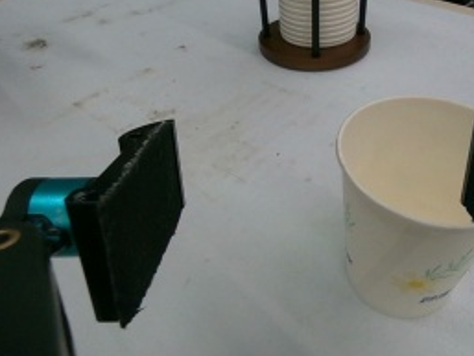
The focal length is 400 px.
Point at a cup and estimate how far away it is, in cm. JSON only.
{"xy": [414, 238], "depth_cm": 13.7}
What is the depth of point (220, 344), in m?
0.179
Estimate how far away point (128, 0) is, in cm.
49.9
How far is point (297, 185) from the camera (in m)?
0.250
